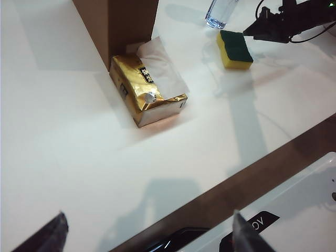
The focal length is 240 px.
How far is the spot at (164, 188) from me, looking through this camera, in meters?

Approx. 0.42 m

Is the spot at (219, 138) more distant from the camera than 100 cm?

No

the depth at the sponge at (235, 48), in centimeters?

Approx. 61 cm

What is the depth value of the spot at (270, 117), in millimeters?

Approx. 568 mm

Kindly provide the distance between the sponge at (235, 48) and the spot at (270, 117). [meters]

Approx. 0.20 m

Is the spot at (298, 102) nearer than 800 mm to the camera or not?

Yes

